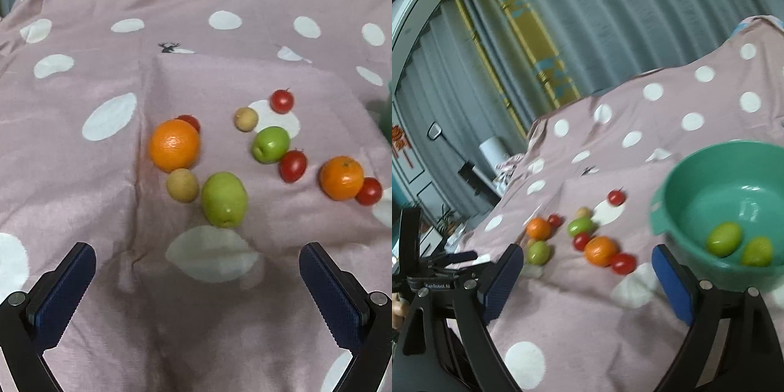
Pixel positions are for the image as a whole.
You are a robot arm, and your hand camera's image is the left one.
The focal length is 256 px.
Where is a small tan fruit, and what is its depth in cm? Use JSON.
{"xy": [182, 185], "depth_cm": 20.6}
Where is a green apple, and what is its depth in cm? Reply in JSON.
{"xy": [270, 144], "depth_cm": 23.3}
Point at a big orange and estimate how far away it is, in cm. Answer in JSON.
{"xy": [174, 145], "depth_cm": 20.9}
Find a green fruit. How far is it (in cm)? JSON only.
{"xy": [225, 199], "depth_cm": 18.6}
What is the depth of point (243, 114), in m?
0.27
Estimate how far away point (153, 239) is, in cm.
18.1
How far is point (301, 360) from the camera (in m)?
0.13
